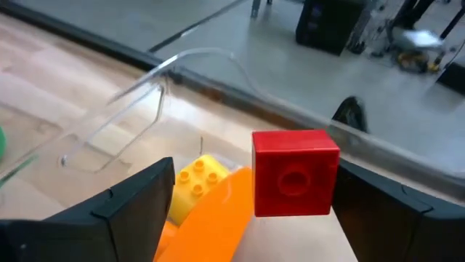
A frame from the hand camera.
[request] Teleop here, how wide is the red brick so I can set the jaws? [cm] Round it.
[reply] 3 centimeters
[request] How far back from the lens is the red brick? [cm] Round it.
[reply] 9 centimeters
